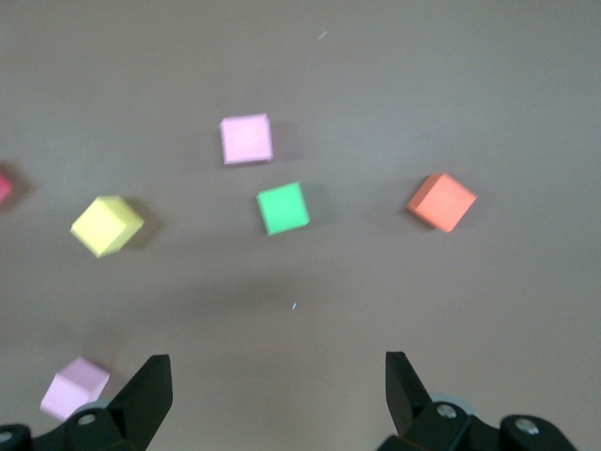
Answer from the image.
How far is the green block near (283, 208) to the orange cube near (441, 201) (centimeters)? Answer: approx 22.8 centimeters
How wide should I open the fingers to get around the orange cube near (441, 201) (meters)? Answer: About 0.079 meters across.
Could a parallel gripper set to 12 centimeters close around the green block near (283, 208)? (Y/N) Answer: Y
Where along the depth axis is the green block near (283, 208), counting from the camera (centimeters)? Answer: Estimated at 52.9 centimeters.
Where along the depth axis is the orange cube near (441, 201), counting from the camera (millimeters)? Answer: Close to 519 millimeters.
